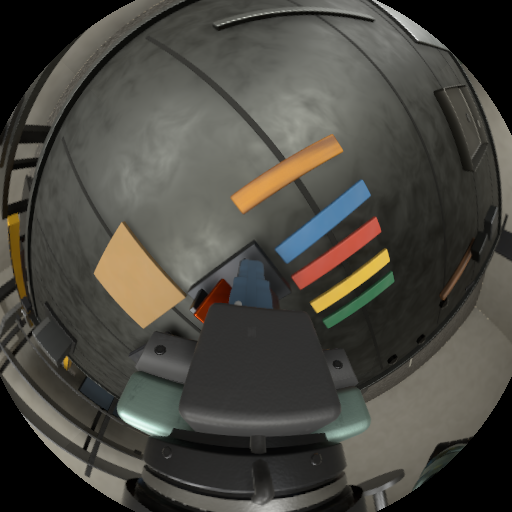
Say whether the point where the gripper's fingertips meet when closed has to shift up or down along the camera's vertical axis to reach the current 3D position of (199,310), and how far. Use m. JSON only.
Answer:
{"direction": "down", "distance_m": 0.060}

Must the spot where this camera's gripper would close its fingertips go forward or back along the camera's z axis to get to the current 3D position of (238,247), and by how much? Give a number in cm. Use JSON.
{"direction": "forward", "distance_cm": 8.9}

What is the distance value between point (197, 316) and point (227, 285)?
67mm

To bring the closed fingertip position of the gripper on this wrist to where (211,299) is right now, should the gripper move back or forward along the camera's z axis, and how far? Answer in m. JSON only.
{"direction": "forward", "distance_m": 0.057}

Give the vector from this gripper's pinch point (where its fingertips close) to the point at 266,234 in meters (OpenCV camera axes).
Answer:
(0.020, -0.043, 0.081)

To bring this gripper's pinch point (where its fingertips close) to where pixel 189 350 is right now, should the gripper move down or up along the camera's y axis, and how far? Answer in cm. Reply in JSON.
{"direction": "down", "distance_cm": 2.2}

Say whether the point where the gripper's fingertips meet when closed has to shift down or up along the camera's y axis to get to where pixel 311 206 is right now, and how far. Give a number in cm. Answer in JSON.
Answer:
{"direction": "up", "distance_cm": 8.3}

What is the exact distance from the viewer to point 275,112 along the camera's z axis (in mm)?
181

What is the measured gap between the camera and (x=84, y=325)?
360mm

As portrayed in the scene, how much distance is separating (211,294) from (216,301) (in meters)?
0.012

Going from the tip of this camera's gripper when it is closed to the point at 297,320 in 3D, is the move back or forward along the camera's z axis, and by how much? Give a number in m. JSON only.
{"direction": "back", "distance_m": 0.123}

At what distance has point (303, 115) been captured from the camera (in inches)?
7.14

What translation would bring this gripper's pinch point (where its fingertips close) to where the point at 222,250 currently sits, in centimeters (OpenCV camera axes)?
(-4.7, -2.0, 9.0)

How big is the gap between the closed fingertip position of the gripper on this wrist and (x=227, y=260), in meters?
0.091

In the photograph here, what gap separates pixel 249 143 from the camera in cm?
20.0

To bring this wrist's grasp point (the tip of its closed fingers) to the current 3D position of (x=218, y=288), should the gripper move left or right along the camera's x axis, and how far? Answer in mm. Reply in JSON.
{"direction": "left", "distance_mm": 49}

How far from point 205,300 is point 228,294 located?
0.039m

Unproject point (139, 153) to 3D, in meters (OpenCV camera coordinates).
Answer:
(-0.188, -0.166, 0.195)

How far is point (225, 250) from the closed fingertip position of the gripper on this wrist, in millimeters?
102

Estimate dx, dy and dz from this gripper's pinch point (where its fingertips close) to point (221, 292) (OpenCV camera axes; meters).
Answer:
(-0.045, 0.041, 0.071)
